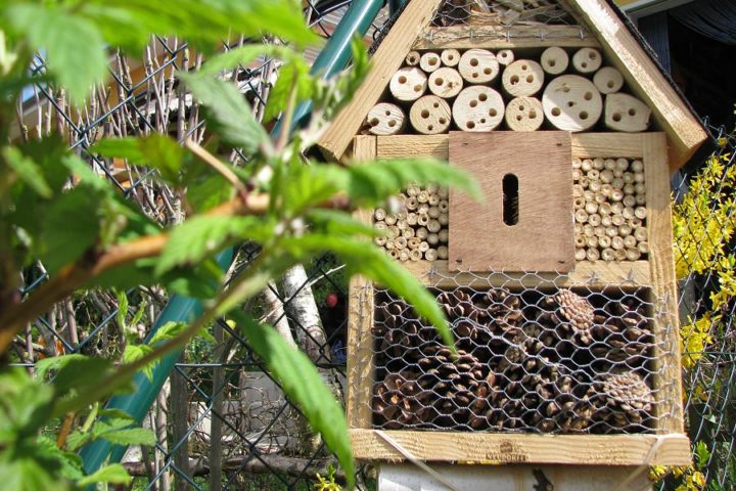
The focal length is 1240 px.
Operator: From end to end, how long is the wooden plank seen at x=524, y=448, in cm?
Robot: 27.0
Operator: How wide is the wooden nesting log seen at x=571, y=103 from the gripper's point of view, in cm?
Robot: 5.3
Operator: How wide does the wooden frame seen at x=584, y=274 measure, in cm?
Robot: 29.7
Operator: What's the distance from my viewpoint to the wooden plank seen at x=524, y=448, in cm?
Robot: 100.2
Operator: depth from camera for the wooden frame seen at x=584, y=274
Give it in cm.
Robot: 105.0
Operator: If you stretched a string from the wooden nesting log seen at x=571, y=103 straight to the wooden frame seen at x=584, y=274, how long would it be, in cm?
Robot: 15.4
